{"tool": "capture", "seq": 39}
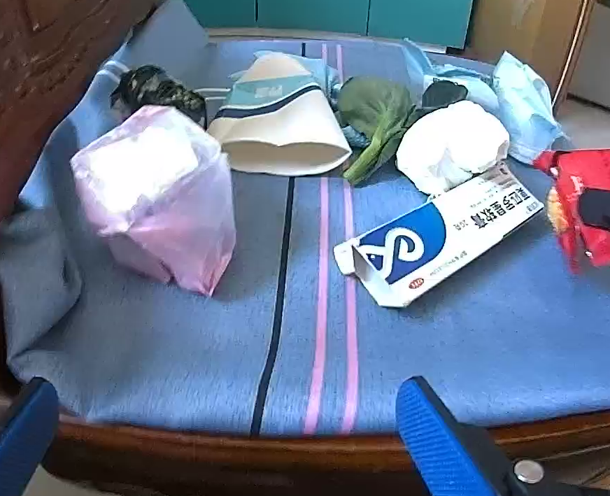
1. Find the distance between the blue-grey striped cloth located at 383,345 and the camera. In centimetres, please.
18.7
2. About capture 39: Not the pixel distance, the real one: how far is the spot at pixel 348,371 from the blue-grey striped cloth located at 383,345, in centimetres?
2.3
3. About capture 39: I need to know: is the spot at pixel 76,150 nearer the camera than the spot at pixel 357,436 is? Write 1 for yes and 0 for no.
0
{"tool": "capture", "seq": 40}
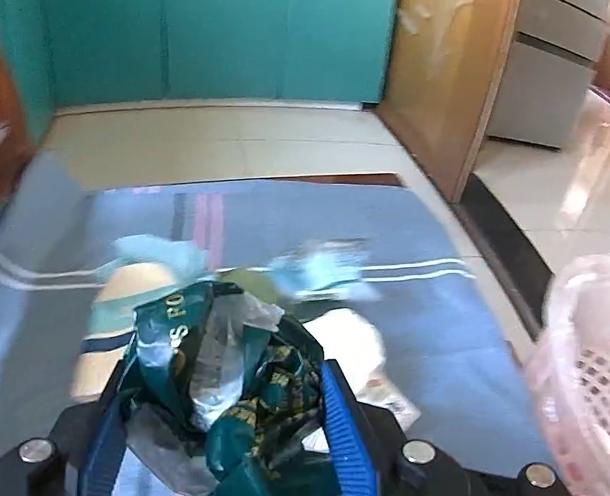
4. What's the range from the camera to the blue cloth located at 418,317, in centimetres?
32.5
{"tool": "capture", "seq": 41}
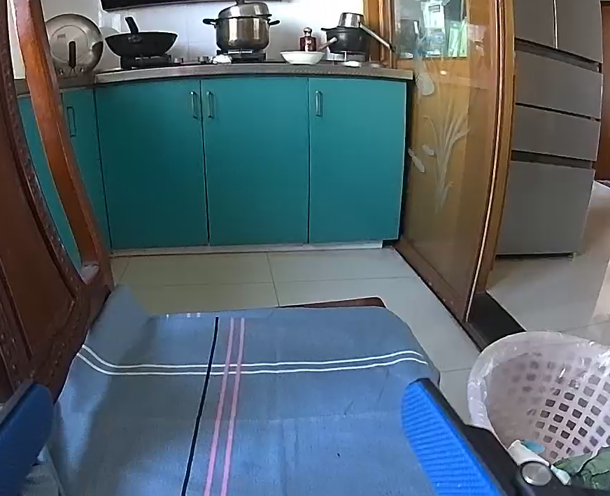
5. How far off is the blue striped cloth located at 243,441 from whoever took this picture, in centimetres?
38.5
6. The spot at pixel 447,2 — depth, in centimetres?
132.6
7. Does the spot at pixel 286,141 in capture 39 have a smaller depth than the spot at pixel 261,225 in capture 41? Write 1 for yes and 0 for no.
1
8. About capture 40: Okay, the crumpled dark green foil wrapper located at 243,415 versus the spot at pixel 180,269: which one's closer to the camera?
crumpled dark green foil wrapper located at 243,415
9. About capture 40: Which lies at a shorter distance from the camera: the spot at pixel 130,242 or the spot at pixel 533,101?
spot at pixel 130,242
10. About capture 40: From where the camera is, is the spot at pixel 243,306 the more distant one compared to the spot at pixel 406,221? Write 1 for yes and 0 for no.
0
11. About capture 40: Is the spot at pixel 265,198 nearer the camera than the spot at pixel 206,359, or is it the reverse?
spot at pixel 206,359
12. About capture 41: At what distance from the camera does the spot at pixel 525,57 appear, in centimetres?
155.0
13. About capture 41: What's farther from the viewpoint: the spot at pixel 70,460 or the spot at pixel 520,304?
spot at pixel 520,304
